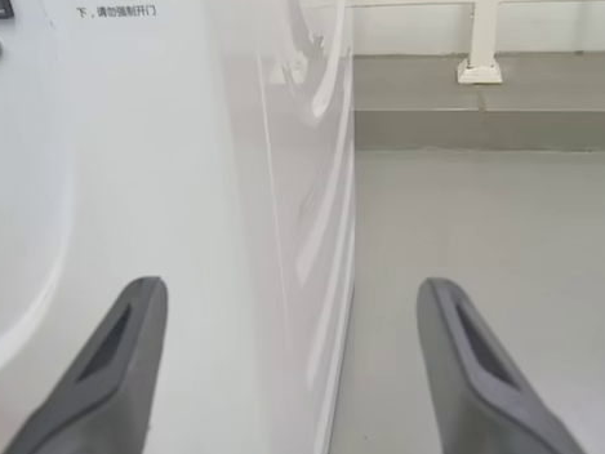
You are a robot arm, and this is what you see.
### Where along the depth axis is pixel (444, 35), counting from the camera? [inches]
48.3 inches

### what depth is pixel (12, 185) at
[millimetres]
292 millimetres

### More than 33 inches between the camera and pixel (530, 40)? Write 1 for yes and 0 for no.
1

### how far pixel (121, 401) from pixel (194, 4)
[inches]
6.6 inches

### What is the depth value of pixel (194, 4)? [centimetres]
21.4 centimetres

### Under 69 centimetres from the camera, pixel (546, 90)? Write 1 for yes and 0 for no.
0

